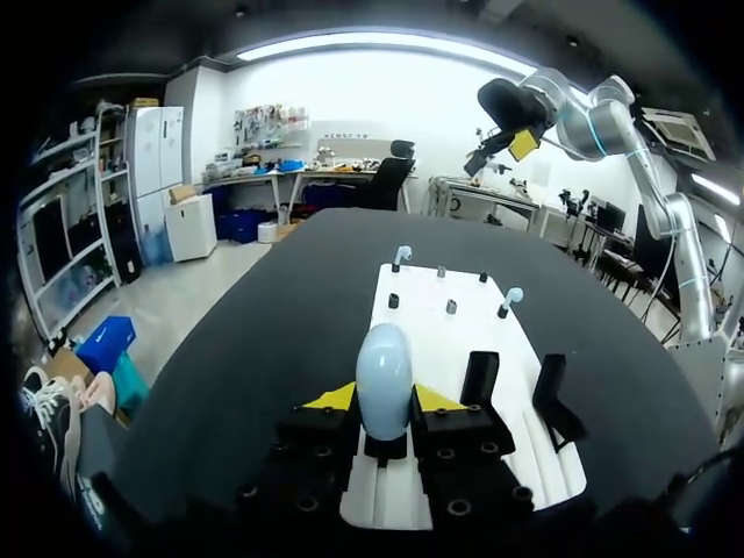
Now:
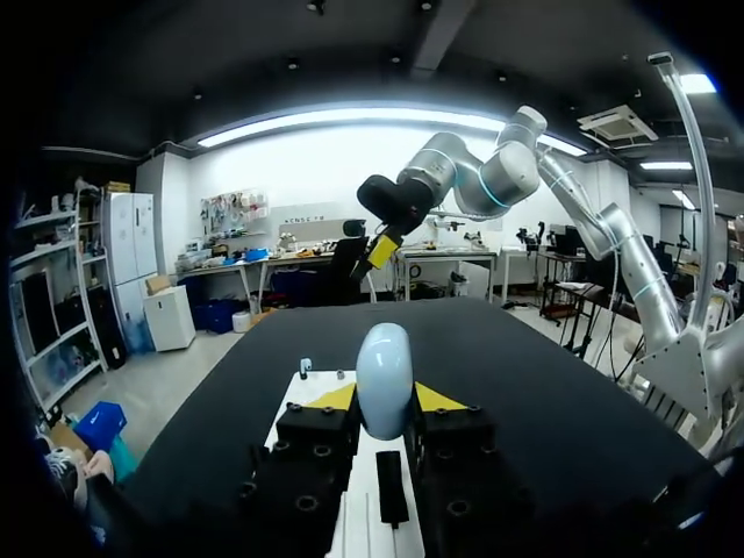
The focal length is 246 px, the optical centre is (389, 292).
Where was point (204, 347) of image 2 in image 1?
[224, 257]
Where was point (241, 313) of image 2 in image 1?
[268, 223]
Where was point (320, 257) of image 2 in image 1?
[359, 174]
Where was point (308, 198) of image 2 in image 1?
[353, 115]
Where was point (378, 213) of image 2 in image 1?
[496, 117]
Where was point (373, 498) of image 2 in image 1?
[525, 420]
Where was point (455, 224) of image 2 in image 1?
[502, 168]
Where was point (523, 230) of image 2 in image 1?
[567, 192]
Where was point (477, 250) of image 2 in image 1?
[520, 198]
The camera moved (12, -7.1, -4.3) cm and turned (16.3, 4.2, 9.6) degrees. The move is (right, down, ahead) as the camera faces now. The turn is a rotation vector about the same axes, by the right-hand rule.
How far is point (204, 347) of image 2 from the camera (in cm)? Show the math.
In image 1: (224, 257)
Lens distortion: too large to triangulate
Depth by eye ≈ 196.2 cm
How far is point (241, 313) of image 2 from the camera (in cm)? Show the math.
In image 1: (268, 223)
Lens distortion: too large to triangulate
Depth by eye ≈ 241.3 cm
